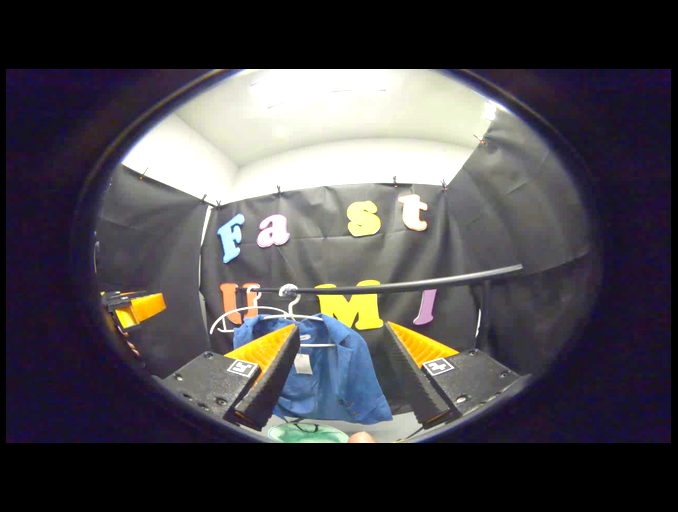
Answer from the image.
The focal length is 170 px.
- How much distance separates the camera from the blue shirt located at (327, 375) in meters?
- 0.380m
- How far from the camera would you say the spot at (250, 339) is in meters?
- 0.318m
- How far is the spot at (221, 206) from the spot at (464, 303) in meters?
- 1.922m
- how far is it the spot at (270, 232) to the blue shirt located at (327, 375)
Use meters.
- 0.902m
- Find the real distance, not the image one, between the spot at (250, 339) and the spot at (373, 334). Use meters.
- 0.685m
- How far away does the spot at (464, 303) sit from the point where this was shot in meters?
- 0.799m
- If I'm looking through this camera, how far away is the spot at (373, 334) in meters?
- 0.819m
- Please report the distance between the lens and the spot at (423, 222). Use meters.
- 0.948m
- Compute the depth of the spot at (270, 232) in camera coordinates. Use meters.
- 0.954m
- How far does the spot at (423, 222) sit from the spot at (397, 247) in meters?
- 0.283m
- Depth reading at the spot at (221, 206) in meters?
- 1.034m
